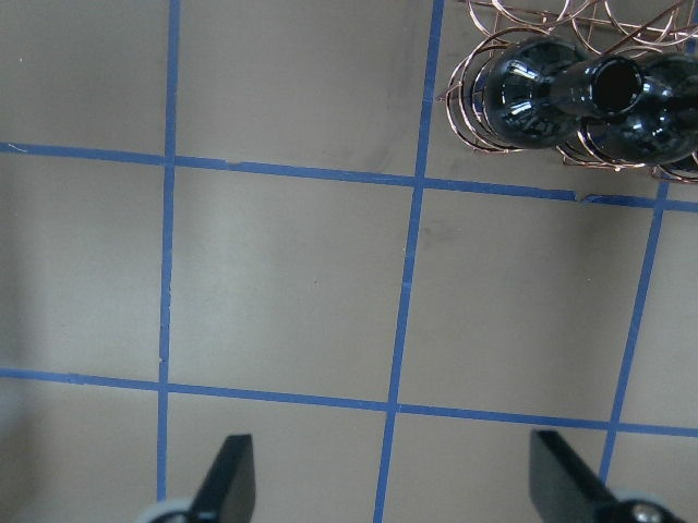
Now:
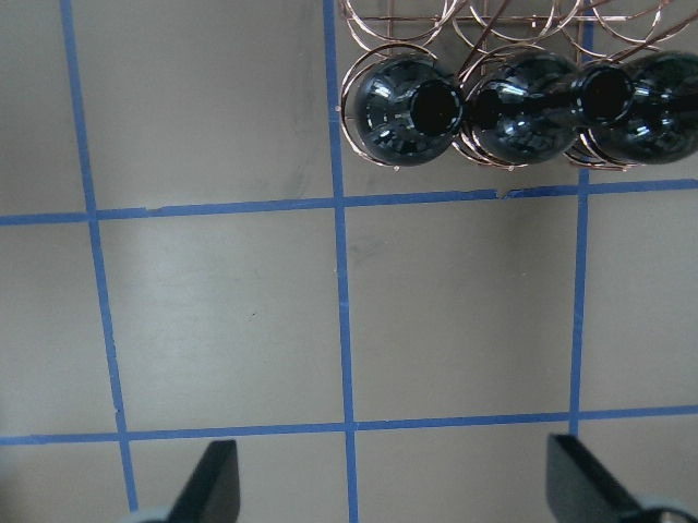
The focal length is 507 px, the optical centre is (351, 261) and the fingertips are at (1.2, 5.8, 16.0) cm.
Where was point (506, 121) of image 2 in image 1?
[637, 117]
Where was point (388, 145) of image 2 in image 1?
[515, 123]
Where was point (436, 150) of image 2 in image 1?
[557, 138]
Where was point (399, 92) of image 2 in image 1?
[545, 73]
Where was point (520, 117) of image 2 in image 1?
[662, 113]
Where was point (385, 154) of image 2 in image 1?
[508, 132]
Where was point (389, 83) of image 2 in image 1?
[531, 64]
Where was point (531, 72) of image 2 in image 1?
[667, 73]
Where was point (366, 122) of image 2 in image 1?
[500, 98]
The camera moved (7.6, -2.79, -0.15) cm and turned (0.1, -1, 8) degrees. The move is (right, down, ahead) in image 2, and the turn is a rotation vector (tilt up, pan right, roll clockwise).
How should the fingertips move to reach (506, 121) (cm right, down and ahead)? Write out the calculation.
In image 1: (637, 117)
Lens distortion: small
Corrected for the turn = (637, 117) rotated by (-0.1, 1, -8) degrees = (626, 77)
Disparity in x = 626 − 506 = 120 px
Pixels from centre = 626 − 351 = 275 px
Depth = (focal length × move right − pixels from centre × move ahead) ÷ disparity = (507 × 7.6 − 275 × (-0.15)) ÷ 120 = (3853.2 − (-41.25)) ÷ 120 = 3894.45 ÷ 120 = 32.5 cm
Right of the camera = (x − centre x) × depth ÷ focal length = (506 − 351) × 32.5 ÷ 507 = 9.9 cm
Down from the camera = (y − centre y) × depth ÷ focal length = (121 − 261) × 32.5 ÷ 507 = -9.0 cm
From the fingertips = (right, down, depth) − fingertips = (9.9, -9.0, 32.5) − (1.2, 5.8, 16.0) = (8.7, -14.8, 16.5) cm
Would the fingertips close on that exact spot? no
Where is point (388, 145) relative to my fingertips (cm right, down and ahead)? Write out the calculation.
In image 1: (515, 123)
Lens distortion: small
Corrected for the turn = (515, 123) rotated by (-0.1, 1, -8) degrees = (504, 101)
Disparity in x = 504 − 388 = 116 px
Pixels from centre = 504 − 351 = 153 px
Depth = (focal length × move right − pixels from centre × move ahead) ÷ disparity = (507 × 7.6 − 153 × (-0.15)) ÷ 116 = (3853.2 − (-22.95)) ÷ 116 = 3876.15 ÷ 116 = 33.4 cm
Right of the camera = (x − centre x) × depth ÷ focal length = (388 − 351) × 33.4 ÷ 507 = 2.4 cm
Down from the camera = (y − centre y) × depth ÷ focal length = (145 − 261) × 33.4 ÷ 507 = -7.6 cm
From the fingertips = (right, down, depth) − fingertips = (2.4, -7.6, 33.4) − (1.2, 5.8, 16.0) = (1.2, -13.4, 17.4) cm
Would the fingertips close on that exact spot? no
